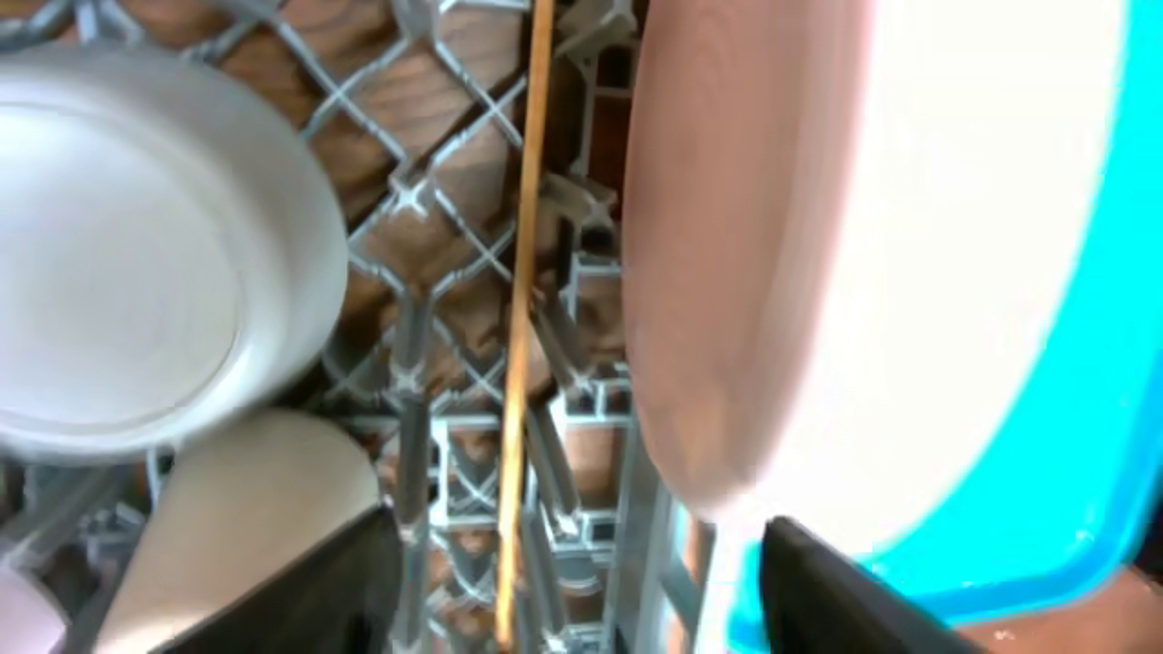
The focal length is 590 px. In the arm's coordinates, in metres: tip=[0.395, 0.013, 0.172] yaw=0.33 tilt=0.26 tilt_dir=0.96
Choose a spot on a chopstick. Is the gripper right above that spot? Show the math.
Chopstick: pixel (522, 311)
Where the gripper would land: (497, 292)
Error right in the image ≈ 0.008 m
Error up in the image ≈ -0.004 m
Image right, in the arm's axes = (cos(yaw), sin(yaw)) = (cos(0.33), sin(0.33)) = (0.946, 0.324)
Image up, in the arm's axes = (-sin(yaw), cos(yaw)) = (-0.324, 0.946)
Move = error right × image right + error up × image up = 0.008 × (0.946, 0.324) + (-0.004) × (-0.324, 0.946) = (0.009, -0.001) m
New position = tip + move = (0.395, 0.013) + (0.009, -0.001) = (0.404, 0.012) m
Length of the move = √(0.009² + (-0.001)²) = 0.009 m
Lined up (within 0.02 m)? 0.009 < 0.02, so yes
